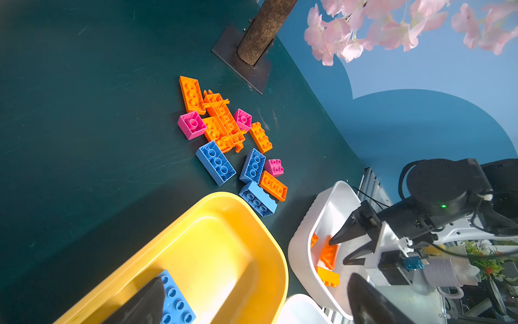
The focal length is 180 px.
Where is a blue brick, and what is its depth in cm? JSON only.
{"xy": [209, 153], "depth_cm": 28.6}
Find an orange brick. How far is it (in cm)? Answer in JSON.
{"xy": [268, 182], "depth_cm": 36.1}
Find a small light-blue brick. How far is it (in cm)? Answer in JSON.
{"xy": [247, 177], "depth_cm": 31.8}
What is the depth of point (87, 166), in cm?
21.1
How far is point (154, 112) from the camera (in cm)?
27.9
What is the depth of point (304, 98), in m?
0.583
